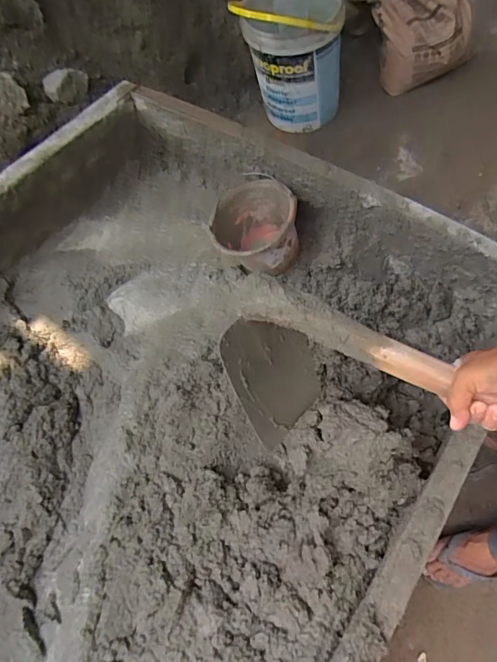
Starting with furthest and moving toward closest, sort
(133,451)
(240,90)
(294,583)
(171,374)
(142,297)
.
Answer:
(240,90) → (142,297) → (171,374) → (133,451) → (294,583)

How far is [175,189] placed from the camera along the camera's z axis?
1.411 m

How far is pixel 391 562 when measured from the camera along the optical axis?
0.685m

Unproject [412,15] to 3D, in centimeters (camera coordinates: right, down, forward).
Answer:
(55.2, -105.8, 137.8)

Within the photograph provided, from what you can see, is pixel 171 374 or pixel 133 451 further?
pixel 171 374

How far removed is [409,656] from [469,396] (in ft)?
2.483

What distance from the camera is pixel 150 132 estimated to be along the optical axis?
1.406m

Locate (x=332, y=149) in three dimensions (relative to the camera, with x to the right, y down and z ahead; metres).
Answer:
(0.287, -0.611, 1.434)

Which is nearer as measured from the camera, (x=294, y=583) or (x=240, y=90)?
(x=294, y=583)

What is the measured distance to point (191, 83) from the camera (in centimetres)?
163.0

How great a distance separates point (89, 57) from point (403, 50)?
3.493 ft

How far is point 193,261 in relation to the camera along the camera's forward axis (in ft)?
4.226

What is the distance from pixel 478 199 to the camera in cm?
124.0

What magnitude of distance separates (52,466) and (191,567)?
0.384 meters

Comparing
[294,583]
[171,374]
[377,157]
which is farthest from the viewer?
[377,157]

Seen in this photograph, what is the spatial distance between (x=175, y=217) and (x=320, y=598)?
3.543 feet

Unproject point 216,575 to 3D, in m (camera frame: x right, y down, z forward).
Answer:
(-0.049, 0.427, 0.827)

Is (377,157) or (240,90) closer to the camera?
(377,157)

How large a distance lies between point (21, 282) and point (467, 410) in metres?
1.247

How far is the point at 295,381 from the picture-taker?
73.8cm

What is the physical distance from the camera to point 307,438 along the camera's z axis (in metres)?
0.705

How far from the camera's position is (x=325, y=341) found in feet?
1.846

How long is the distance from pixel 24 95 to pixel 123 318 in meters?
0.741
